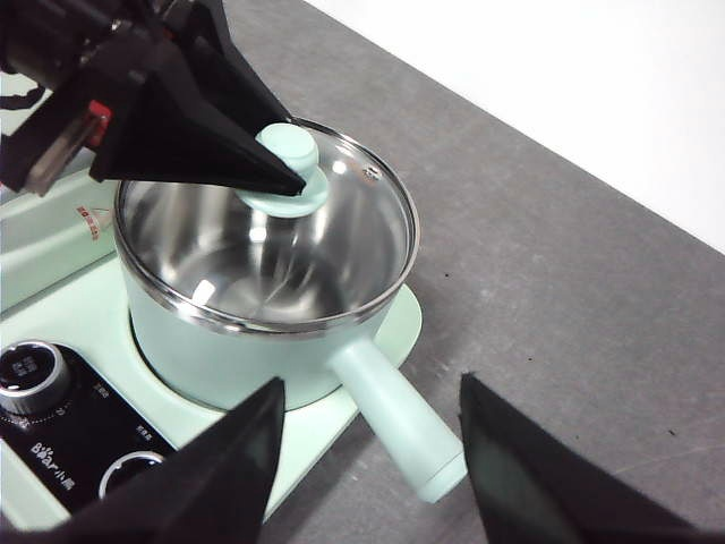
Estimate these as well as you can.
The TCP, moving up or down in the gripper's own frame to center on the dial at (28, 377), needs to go 0.07 m down.
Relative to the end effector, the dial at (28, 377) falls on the left.
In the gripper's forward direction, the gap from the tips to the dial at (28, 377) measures 0.11 m.
